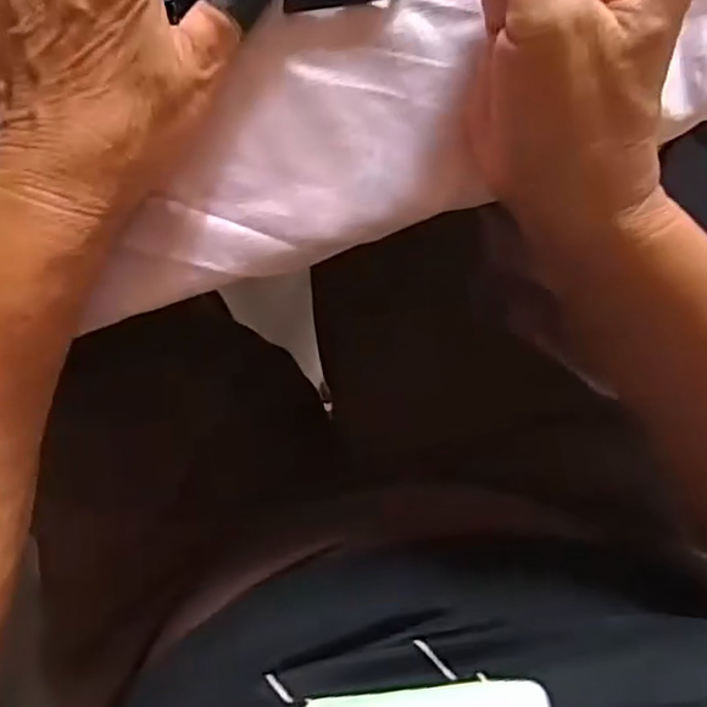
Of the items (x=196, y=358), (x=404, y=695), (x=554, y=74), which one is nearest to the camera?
(x=554, y=74)

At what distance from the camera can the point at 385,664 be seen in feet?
0.93

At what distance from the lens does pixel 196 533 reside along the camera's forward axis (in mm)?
454

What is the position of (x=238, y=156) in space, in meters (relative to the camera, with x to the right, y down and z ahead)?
(-0.049, -0.083, 0.298)

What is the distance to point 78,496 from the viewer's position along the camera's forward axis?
17.04 inches

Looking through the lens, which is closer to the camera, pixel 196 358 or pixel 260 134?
pixel 260 134

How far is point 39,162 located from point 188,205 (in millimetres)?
67

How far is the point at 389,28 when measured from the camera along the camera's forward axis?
286mm

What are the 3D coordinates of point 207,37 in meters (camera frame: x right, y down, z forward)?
(-0.057, -0.123, 0.270)

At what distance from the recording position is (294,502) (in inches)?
18.58

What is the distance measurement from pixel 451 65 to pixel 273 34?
73 mm

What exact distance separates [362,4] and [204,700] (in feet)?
0.93

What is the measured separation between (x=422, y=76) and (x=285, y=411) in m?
0.25

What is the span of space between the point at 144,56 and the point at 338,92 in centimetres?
7.9

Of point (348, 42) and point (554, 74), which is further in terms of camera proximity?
point (348, 42)

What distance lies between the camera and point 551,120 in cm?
23.0

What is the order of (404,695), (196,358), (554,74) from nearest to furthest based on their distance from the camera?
1. (554,74)
2. (404,695)
3. (196,358)

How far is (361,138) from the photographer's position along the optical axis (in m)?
0.29

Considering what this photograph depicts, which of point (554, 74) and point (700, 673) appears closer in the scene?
point (554, 74)

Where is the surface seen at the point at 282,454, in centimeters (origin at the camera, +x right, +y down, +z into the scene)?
(-4.7, 6.2, 47.7)

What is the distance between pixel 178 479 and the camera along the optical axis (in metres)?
0.46

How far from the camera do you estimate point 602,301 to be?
0.28 meters

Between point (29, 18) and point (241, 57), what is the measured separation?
0.269 ft
